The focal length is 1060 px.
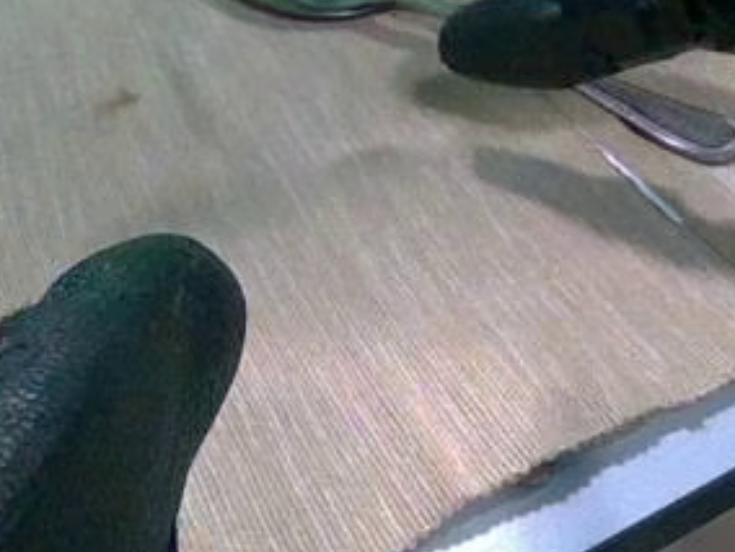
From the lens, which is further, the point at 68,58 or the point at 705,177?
the point at 68,58

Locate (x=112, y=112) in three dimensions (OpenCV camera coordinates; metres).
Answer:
(-0.074, -0.048, 0.314)

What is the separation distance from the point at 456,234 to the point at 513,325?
0.033 meters

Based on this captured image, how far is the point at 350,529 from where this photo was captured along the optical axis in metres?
0.213

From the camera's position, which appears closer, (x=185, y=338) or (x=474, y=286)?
(x=185, y=338)

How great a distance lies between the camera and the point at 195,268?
0.314ft

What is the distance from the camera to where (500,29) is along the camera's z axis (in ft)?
0.873

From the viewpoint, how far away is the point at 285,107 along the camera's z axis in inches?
12.14

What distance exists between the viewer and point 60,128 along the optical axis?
0.312 meters

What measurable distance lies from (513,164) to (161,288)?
7.99 inches

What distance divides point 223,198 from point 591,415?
4.56 inches

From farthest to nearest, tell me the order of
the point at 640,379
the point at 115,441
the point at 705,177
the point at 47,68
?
the point at 47,68 > the point at 705,177 > the point at 640,379 > the point at 115,441

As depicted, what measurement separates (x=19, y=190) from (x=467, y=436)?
14.7 cm

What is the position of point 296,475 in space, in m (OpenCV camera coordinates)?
(-0.014, 0.041, 0.223)

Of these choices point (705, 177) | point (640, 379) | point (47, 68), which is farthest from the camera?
point (47, 68)

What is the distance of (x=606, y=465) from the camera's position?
217 mm

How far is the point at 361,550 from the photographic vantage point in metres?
0.210

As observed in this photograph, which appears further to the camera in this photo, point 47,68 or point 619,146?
point 47,68

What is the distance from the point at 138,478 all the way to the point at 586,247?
0.193 metres

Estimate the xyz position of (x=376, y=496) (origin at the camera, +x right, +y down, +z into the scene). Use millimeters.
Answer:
(2, 45, 218)

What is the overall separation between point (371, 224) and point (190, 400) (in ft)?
0.593

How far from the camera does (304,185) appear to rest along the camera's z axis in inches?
11.19

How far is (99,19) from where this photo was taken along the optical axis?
0.350 meters
